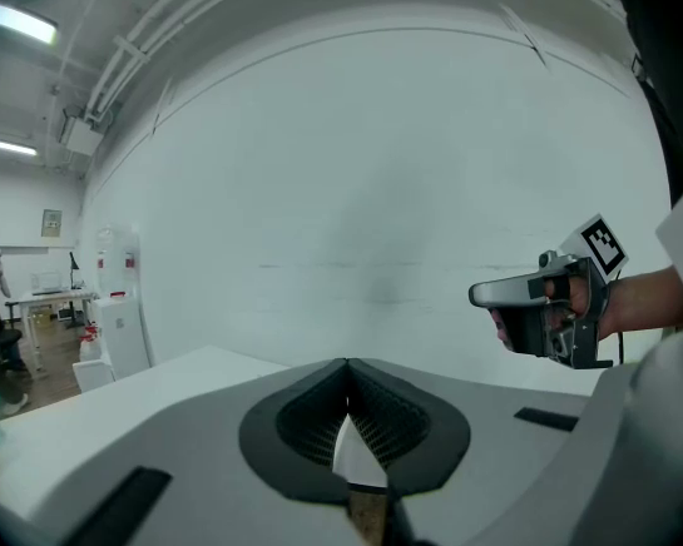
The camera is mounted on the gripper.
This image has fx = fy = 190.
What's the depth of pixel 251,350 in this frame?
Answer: The camera is 671 millimeters from pixel 251,350.
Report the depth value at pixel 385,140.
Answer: Somewhere near 508 millimeters.
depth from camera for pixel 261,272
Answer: About 637 millimeters from the camera.
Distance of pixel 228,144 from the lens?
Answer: I'd say 649 millimeters.
